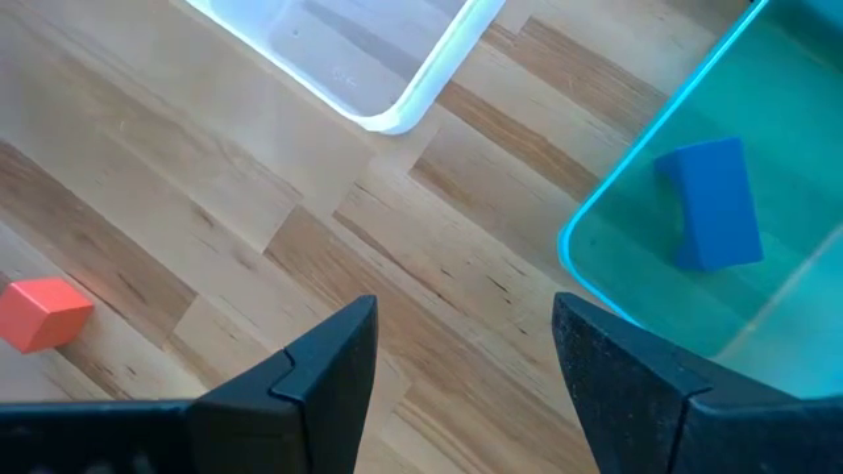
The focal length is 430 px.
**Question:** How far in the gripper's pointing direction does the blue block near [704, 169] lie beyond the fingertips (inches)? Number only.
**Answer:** 4.2

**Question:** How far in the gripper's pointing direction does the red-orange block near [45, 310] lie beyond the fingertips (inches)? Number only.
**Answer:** 4.6

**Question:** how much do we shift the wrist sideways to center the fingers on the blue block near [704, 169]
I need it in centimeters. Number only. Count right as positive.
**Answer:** +12.2

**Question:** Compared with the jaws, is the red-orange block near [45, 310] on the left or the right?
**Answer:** left

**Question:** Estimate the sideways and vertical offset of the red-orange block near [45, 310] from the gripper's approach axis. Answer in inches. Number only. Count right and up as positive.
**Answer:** [-9.1, -2.7]

